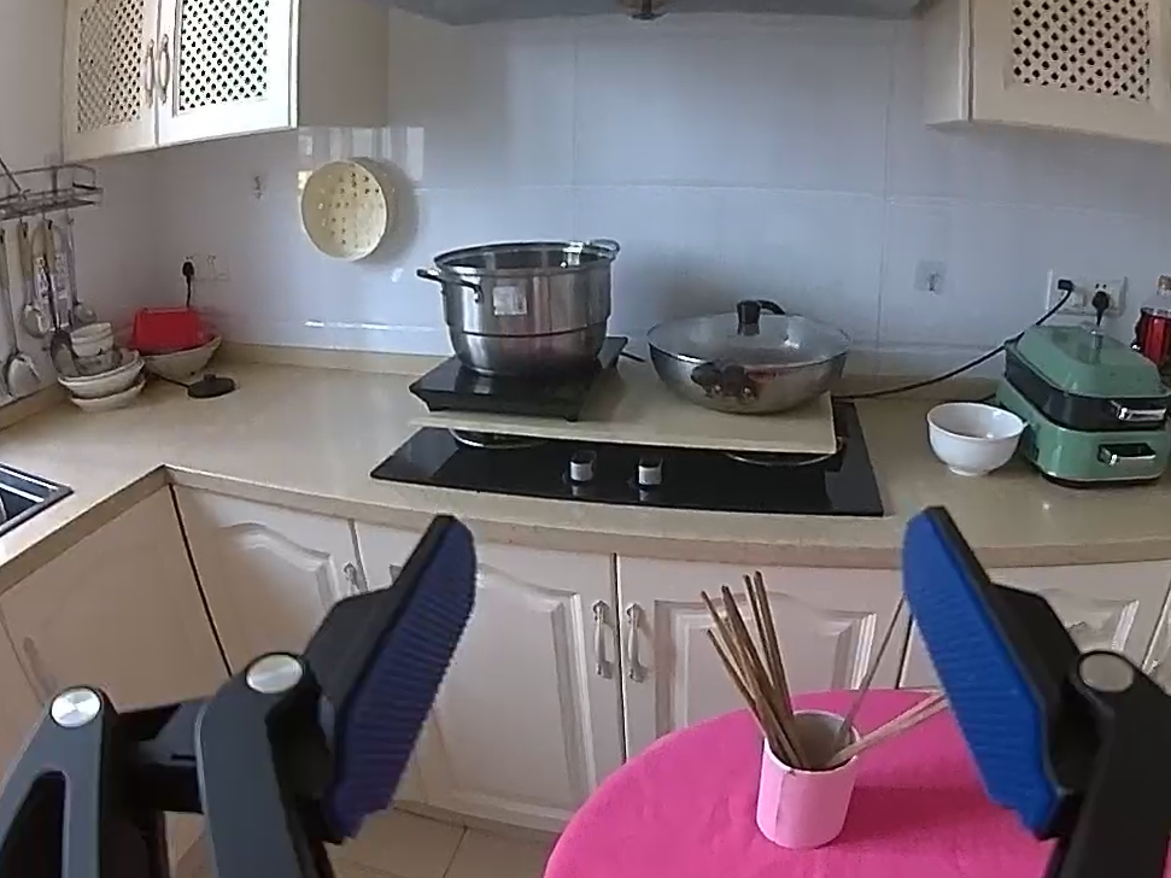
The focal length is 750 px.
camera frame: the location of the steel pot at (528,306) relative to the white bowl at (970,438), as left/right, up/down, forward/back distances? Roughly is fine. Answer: Left 0.65 metres, then up 0.19 metres, then forward 0.07 metres
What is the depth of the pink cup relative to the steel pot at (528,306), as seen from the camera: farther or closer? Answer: Closer
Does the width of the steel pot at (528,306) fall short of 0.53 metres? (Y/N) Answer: Y
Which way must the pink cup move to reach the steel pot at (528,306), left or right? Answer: Left
